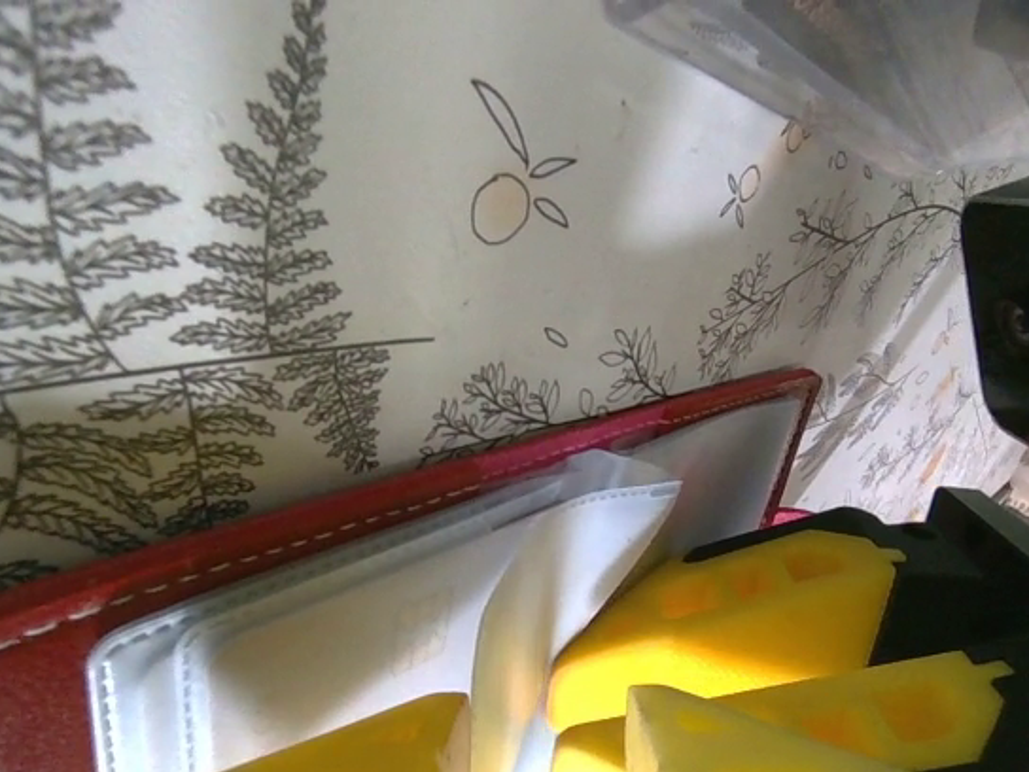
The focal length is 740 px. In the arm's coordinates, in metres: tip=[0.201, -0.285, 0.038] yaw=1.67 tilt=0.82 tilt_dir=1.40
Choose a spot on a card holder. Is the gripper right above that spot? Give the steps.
Card holder: pixel (38, 701)
Spot straight below the gripper: (463, 652)
Offset right in the picture ≈ -0.042 m
Offset up in the picture ≈ 0.029 m, ignoring height (the point only appears below the landing spot because of the viewpoint)
Picture right, in the arm's axes = (cos(yaw), sin(yaw)) = (cos(1.67), sin(1.67)) = (-0.099, 0.995)
Picture up, in the arm's axes = (-sin(yaw), cos(yaw)) = (-0.995, -0.099)
Move = offset right × picture right + offset up × picture up = -0.042 × (-0.099, 0.995) + 0.029 × (-0.995, -0.099) = (-0.025, -0.045) m
Goal = tip + move = (0.201, -0.285) + (-0.025, -0.045) = (0.176, -0.330) m
Length of the move = √((-0.025)² + (-0.045)²) = 0.051 m
Lined up (within 0.02 m)? 0.051 ≥ 0.02, so no
